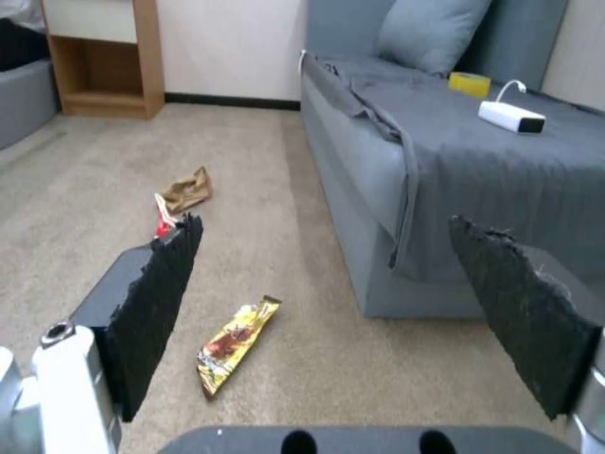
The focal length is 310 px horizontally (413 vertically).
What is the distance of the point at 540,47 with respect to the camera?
1036 millimetres

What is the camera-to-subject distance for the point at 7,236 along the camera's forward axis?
0.783 meters

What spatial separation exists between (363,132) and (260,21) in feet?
4.663

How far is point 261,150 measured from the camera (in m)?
1.398

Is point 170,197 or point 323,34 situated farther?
point 323,34

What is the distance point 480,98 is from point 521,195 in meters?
0.456

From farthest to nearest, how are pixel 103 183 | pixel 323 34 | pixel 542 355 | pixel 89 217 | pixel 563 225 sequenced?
pixel 323 34 > pixel 103 183 > pixel 89 217 > pixel 563 225 > pixel 542 355

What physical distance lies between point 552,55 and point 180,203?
1318mm

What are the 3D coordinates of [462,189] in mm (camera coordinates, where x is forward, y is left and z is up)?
(502, -262, 47)

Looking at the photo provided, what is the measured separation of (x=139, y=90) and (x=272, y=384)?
163.1 cm

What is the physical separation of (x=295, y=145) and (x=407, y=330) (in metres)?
0.973

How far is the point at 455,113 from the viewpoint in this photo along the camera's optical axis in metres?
0.703

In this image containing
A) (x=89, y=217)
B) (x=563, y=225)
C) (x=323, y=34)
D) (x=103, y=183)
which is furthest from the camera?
(x=323, y=34)

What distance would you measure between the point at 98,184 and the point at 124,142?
354mm

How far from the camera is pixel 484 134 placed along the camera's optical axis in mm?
586

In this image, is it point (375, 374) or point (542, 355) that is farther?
point (375, 374)

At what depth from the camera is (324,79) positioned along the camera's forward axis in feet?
3.394

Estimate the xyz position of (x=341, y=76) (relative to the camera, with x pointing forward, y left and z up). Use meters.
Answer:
(0.939, -0.116, 0.347)

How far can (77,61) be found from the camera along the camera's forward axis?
1610mm

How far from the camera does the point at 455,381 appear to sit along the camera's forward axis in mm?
585

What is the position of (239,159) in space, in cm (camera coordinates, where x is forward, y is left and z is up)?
(130.0, 26.8, 21.8)

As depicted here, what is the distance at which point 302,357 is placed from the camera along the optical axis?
0.595 m

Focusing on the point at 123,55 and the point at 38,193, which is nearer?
the point at 38,193
